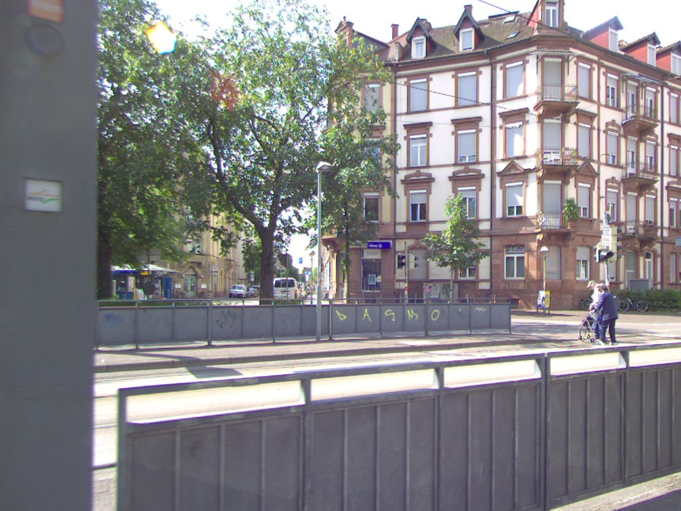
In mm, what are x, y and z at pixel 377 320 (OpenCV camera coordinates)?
(977, 1635, 13325)

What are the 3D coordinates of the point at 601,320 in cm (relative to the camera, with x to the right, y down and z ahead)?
(693, 165, 1301)

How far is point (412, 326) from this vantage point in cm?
1373

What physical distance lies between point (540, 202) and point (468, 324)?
743 inches

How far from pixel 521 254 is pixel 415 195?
820 cm

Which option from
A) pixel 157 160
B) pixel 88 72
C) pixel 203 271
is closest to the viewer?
pixel 88 72

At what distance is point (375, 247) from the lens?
35638mm

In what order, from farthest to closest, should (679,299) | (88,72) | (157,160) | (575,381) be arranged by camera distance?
(679,299)
(157,160)
(575,381)
(88,72)

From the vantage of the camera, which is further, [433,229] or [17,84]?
[433,229]

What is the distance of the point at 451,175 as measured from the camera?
33.5 meters

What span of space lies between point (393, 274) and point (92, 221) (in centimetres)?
3358

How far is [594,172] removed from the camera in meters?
31.3

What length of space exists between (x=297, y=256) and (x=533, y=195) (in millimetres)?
17083

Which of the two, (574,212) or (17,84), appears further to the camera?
(574,212)

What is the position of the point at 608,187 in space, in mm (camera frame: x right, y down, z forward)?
(17606, -4311, 32467)

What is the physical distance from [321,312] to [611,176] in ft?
90.7

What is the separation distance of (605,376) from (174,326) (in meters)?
8.49

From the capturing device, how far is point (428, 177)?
34.3 m

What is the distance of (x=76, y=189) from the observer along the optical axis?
1853 millimetres

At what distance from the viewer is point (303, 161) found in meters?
20.0

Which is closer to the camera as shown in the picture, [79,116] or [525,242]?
[79,116]

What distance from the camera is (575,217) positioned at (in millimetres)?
30597

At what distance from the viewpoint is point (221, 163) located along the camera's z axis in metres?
20.7
